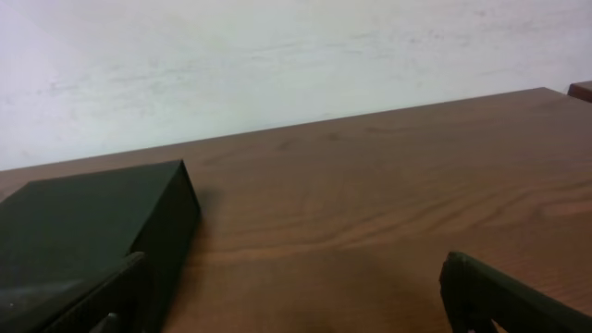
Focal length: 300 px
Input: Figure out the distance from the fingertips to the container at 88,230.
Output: That's about 260 mm.
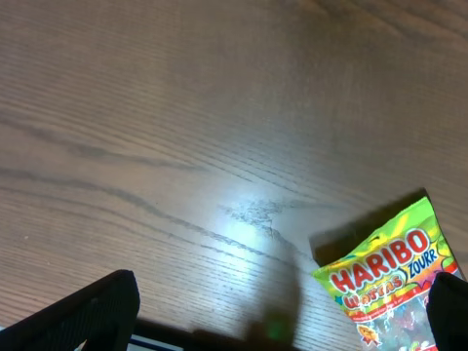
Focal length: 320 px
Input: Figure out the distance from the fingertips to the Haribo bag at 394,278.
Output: That's about 267 mm.
